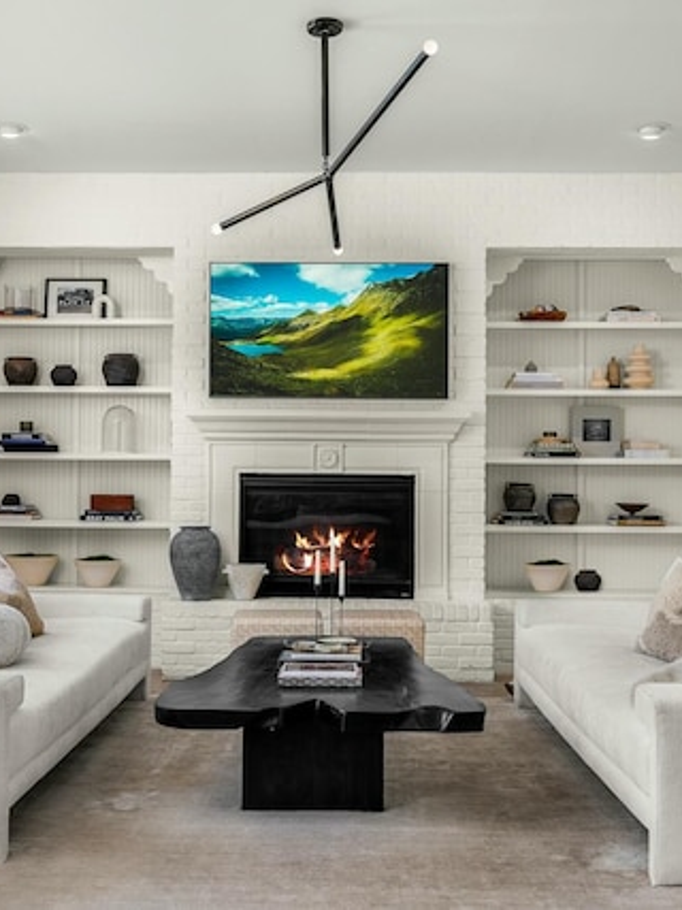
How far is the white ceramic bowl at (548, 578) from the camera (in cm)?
701.6
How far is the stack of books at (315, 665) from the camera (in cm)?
411.3
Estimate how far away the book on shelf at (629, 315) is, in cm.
704.7
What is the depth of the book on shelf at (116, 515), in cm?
707.8
